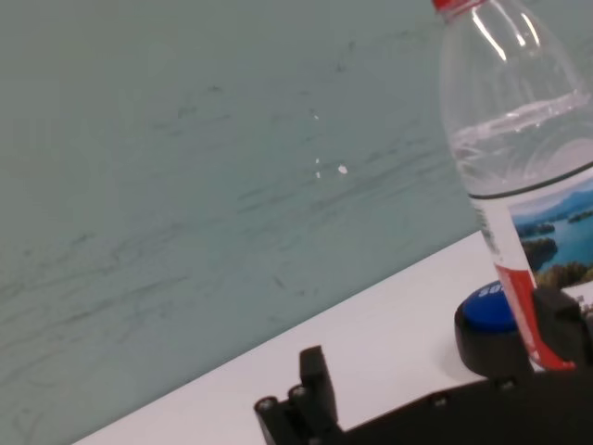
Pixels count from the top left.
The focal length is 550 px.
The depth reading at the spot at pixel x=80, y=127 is 18.9 in.
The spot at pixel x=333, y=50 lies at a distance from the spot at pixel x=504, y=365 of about 13.6 in.
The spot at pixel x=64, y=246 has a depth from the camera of 19.0 in.
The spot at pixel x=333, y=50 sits 21.4 in from the camera.
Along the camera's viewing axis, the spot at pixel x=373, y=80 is 22.0 in out.
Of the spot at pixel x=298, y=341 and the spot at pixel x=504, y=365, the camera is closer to the spot at pixel x=504, y=365.
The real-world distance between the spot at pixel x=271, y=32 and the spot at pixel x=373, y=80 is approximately 4.4 in.
